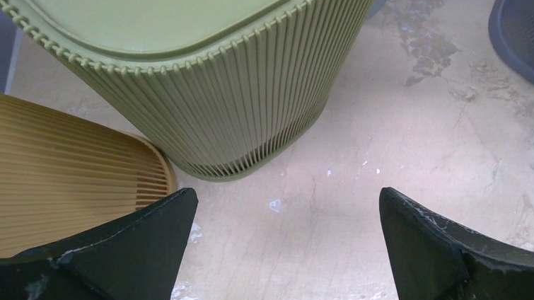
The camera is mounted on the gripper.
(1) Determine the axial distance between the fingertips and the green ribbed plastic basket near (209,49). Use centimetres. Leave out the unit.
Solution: 2.5
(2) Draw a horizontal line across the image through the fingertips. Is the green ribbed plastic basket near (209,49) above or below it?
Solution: above
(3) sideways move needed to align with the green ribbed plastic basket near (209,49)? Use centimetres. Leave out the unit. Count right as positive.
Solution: -3.0
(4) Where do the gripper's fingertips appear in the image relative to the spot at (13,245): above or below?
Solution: above
